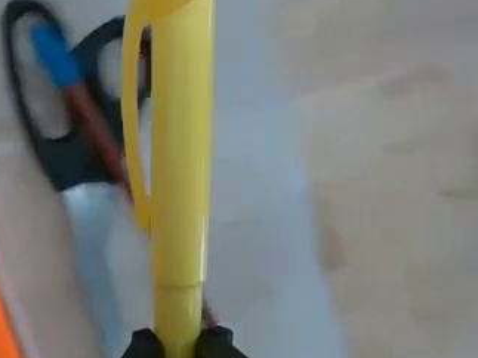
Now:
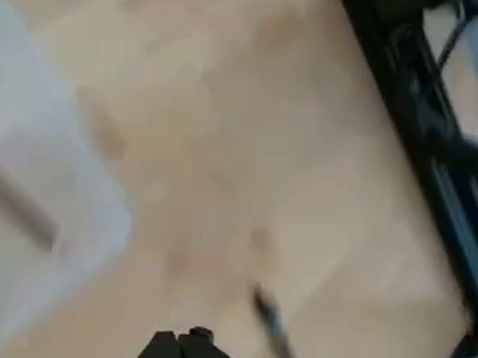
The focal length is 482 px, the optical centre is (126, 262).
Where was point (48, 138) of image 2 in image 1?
[263, 240]
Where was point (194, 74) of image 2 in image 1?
[447, 184]
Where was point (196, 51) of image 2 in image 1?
[457, 155]
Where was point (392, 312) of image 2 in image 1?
out of view
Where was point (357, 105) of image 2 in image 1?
out of view
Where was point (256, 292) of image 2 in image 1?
out of view
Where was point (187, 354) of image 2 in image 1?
on the gripper
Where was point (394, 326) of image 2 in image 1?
out of view
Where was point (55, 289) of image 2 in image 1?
out of view
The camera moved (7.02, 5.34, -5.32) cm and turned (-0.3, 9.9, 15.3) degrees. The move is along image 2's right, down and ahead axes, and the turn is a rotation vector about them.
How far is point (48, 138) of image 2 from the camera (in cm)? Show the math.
Match in image 1: (263, 240)
Lens distortion: small
Corrected for the turn = (263, 240) rotated by (0.3, -9.9, -15.3) degrees = (167, 215)
Shift in x = 167 - 48 = 119 px
Pixels from centre = 167 - 126 = 41 px
Depth = (focal length * move right - pixels from centre * move ahead) / shift = (482 * 7.02 - 41 * (-5.32)) / 119 = (3383.64 - (-218.12)) / 119 = 3601.76 / 119 = 30.3 cm
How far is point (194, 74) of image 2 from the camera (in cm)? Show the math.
Match in image 1: (447, 184)
Lens distortion: small
Corrected for the turn = (447, 184) rotated by (0.3, -9.9, -15.3) degrees = (311, 124)
Shift in x = 311 - 194 = 117 px
Pixels from centre = 311 - 126 = 185 px
Depth = (focal length * move right - pixels from centre * move ahead) / shift = (482 * 7.02 - 185 * (-5.32)) / 117 = (3383.64 - (-984.2)) / 117 = 4367.84 / 117 = 37.3 cm
